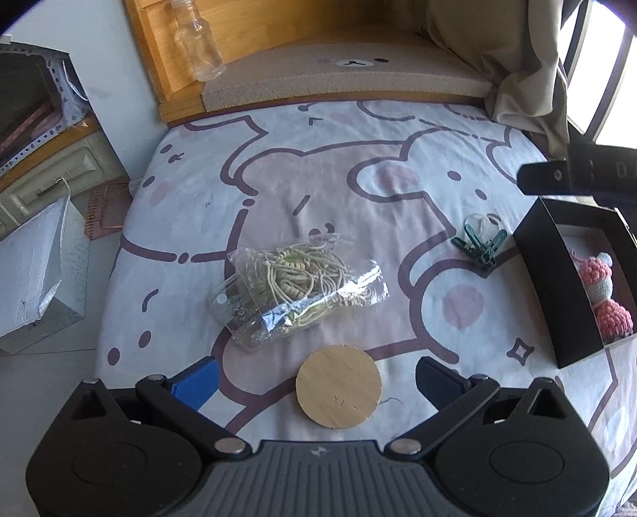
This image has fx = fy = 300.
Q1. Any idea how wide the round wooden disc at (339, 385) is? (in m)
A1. 0.066

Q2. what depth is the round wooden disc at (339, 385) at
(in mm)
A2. 220

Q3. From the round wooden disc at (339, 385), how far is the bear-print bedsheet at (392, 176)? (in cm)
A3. 25.8

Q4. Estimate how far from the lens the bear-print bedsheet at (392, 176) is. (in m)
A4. 0.342

